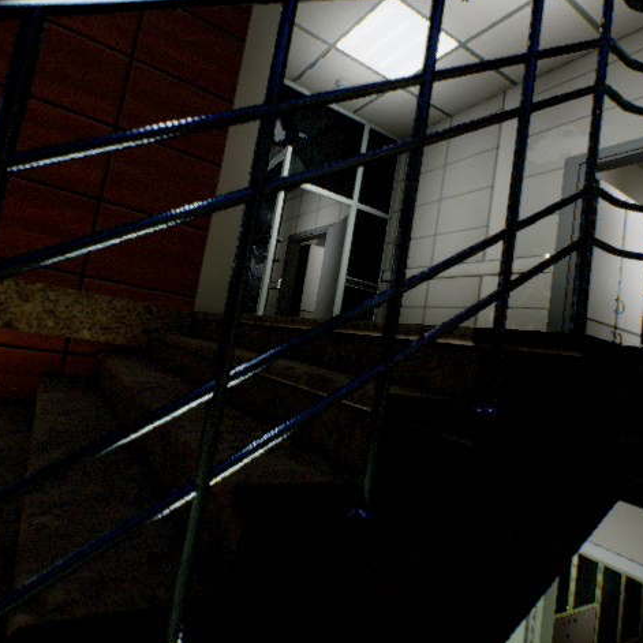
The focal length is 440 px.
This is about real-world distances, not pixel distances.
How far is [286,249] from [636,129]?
666 cm

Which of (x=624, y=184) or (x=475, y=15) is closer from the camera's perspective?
(x=475, y=15)

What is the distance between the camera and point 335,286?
6913 millimetres

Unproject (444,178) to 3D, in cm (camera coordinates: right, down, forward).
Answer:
(164, -194, 583)

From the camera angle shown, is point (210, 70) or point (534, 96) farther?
point (534, 96)

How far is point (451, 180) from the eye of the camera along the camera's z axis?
5719 mm

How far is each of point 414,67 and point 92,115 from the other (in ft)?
12.5

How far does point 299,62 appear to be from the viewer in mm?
5195

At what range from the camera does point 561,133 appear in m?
4.53

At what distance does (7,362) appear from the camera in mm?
2557

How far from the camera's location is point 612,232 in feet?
15.6

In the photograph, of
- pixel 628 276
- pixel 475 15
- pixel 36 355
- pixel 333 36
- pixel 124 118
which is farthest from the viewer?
pixel 628 276

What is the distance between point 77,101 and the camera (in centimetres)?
267

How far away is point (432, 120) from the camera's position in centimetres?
606

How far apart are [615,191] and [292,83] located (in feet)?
13.4

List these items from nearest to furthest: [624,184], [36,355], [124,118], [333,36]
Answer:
1. [36,355]
2. [124,118]
3. [333,36]
4. [624,184]

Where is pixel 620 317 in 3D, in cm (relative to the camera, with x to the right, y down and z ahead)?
(328, -6, 489)

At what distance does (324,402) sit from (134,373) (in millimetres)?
1506

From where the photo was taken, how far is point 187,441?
96 cm

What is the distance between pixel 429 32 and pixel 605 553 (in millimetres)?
4280

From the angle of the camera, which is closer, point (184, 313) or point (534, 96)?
point (184, 313)

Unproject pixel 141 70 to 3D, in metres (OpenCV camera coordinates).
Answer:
(-1.23, -1.72, 2.87)

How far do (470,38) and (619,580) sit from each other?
20.5 ft
